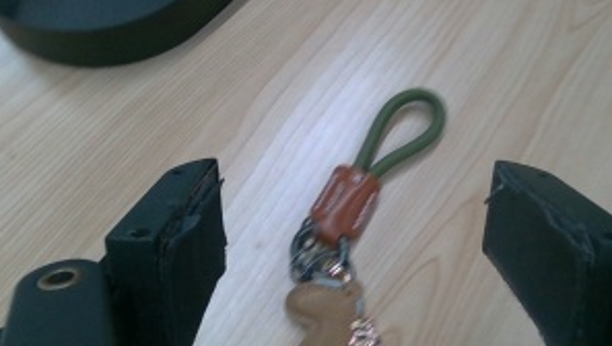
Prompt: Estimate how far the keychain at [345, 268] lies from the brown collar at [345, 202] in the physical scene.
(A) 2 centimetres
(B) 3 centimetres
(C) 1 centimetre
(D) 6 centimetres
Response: B

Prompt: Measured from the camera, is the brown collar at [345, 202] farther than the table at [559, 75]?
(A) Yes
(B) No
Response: B

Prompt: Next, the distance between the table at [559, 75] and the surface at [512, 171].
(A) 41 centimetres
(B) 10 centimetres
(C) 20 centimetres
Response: C

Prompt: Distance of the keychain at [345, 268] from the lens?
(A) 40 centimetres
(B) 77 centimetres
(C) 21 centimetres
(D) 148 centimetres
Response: C

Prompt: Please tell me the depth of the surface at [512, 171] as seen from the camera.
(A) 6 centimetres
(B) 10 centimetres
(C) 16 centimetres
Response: B

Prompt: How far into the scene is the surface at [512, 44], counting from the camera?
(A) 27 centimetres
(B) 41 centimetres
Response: A

